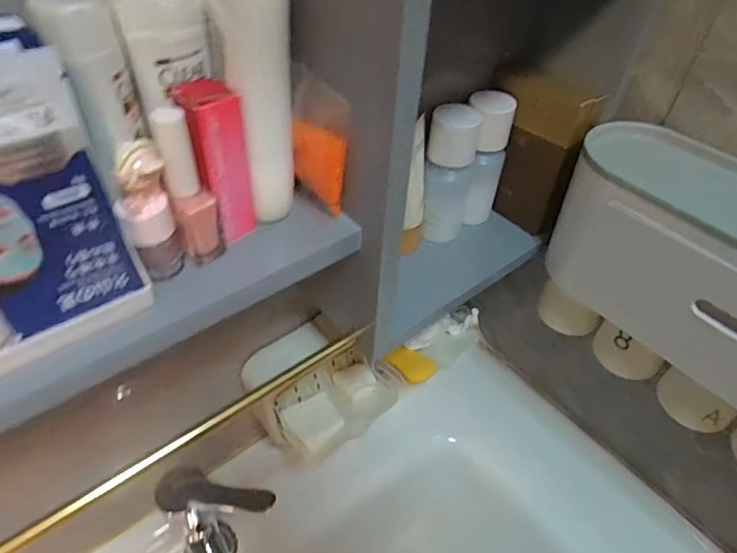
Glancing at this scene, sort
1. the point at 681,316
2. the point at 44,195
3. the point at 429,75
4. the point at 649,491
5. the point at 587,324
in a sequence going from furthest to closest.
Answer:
the point at 649,491 > the point at 587,324 > the point at 429,75 > the point at 681,316 > the point at 44,195

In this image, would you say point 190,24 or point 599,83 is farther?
point 599,83

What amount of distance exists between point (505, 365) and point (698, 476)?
0.850 ft

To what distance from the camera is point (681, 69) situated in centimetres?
41.1

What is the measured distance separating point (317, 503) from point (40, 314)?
1.619ft

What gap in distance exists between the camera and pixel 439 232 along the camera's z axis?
489mm

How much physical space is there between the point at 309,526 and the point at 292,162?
50.6 centimetres

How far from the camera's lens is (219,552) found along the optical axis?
44.7 cm

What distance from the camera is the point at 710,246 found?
1.134 ft

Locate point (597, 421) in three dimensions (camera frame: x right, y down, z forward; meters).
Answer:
(0.293, 0.185, 0.645)

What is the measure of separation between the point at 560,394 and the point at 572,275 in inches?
10.57

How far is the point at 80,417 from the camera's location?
484 mm

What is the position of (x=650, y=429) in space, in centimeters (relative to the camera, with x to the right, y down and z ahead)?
(32.6, 17.7, 58.3)

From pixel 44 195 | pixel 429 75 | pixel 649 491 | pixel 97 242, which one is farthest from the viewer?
pixel 649 491

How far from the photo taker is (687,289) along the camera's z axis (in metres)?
0.380

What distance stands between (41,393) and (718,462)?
61.3 centimetres

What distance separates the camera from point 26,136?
8.06 inches

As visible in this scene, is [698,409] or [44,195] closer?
[44,195]

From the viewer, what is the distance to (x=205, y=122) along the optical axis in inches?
10.18

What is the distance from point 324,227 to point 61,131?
162 millimetres

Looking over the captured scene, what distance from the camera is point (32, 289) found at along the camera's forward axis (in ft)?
0.784

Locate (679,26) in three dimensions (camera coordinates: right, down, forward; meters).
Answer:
(0.242, -0.193, 0.392)

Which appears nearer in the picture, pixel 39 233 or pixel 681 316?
pixel 39 233
